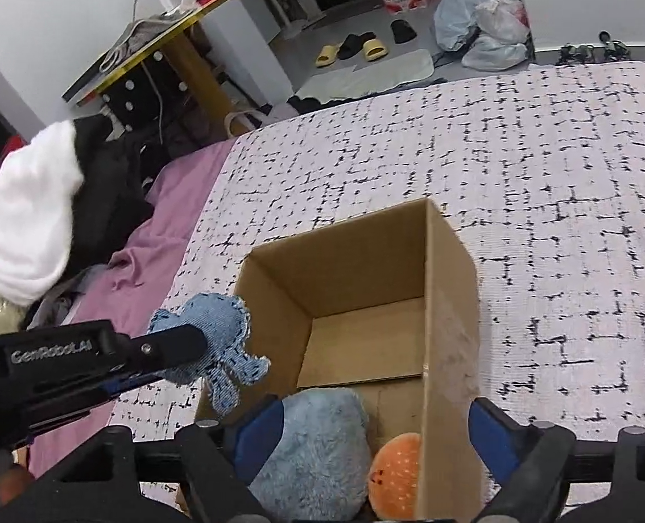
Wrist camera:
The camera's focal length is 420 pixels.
Prompt: Which is nearer to us in this shot, the black-flecked white blanket near [590, 166] or the cardboard box near [448, 280]? Use a full sentence.
Response: In this photo, of the black-flecked white blanket near [590, 166] and the cardboard box near [448, 280], the one closer to the camera is the cardboard box.

Prompt: Which is further off, the spot at [364, 46] or the spot at [235, 109]? Use a full sentence.
Response: Ranking the spot at [364, 46] and the spot at [235, 109] by depth, the farther comes out as the spot at [364, 46].

Prompt: Estimate the camera's range to the spot at [643, 32]. No need to be exact. Use a full sentence.
Response: The camera sees the spot at [643, 32] at a depth of 97 centimeters.

Prompt: i need the depth for the spot at [451, 272]
No need to be exact. Use a full sentence.
Response: The photo places the spot at [451, 272] at a depth of 24 centimeters.

Prompt: Is the spot at [486, 367] at less than 50 centimeters from the camera? True or false?
Response: true

Prompt: Is the spot at [356, 362] more distant from the camera than 76 centimeters? True or false?
Response: false

Prompt: Find out if the spot at [220, 308] is farther than 10 centimeters from the camera
True or false?
Response: true

